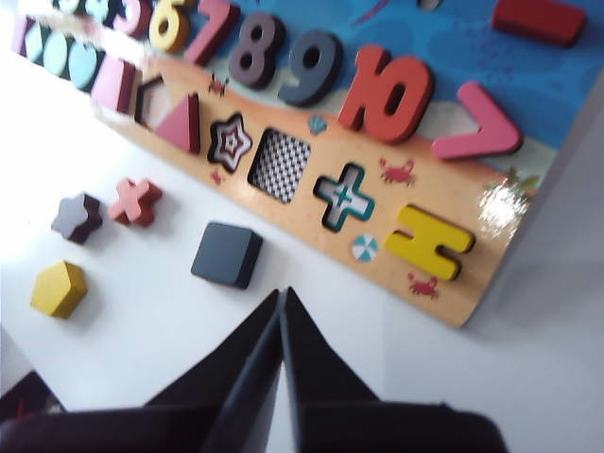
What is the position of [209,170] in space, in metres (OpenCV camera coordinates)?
(-0.056, -0.034, 0.262)

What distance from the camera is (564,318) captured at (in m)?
0.171

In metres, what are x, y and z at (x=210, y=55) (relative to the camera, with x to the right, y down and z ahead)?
(-0.056, -0.104, 0.263)

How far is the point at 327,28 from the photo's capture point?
0.228 meters

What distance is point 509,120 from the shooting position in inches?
7.01

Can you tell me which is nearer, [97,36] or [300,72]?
[300,72]

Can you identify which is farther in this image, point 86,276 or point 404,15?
point 86,276

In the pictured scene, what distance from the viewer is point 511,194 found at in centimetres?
17.9

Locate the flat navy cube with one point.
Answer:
(228, 253)

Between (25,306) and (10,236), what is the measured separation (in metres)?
0.063

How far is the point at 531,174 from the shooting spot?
0.176 m

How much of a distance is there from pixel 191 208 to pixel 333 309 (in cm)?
11.5

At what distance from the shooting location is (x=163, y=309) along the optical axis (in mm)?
264

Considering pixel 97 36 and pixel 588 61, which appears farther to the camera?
pixel 97 36

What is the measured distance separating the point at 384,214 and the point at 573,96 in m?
0.090

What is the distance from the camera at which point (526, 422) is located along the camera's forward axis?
175 mm

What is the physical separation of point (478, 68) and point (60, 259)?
28.9 cm

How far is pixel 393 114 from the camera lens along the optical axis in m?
0.198
